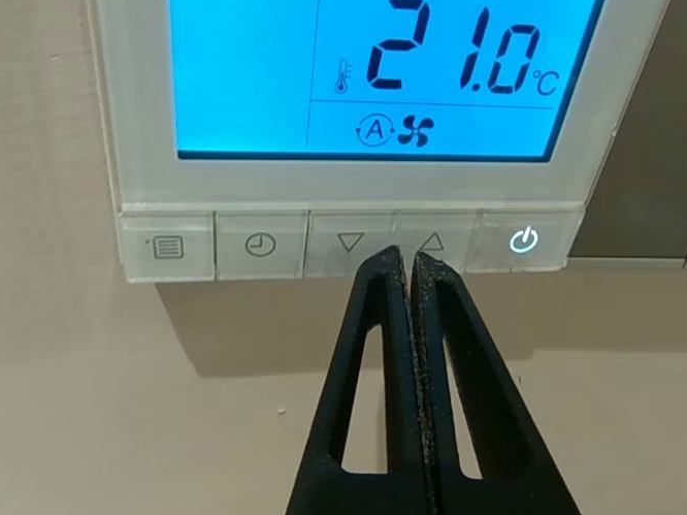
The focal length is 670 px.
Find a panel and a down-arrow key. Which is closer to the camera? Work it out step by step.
Panel: pixel (135, 68), depth ~ 9.6 cm
Down-arrow key: pixel (351, 243), depth ~ 12.2 cm
Compare the depths: 9.6 < 12.2
Closer: panel
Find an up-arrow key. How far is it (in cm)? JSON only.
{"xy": [433, 243], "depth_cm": 12.5}
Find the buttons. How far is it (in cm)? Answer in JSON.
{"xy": [261, 246], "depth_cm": 11.9}
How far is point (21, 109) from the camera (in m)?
0.114
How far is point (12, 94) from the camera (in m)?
0.112
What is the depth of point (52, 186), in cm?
12.4
